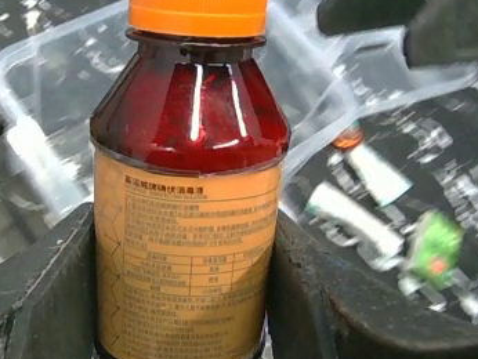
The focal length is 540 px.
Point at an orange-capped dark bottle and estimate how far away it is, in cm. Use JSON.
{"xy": [191, 136], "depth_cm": 10.3}
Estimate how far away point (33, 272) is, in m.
0.095
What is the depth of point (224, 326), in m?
0.116
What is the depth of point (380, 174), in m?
0.499
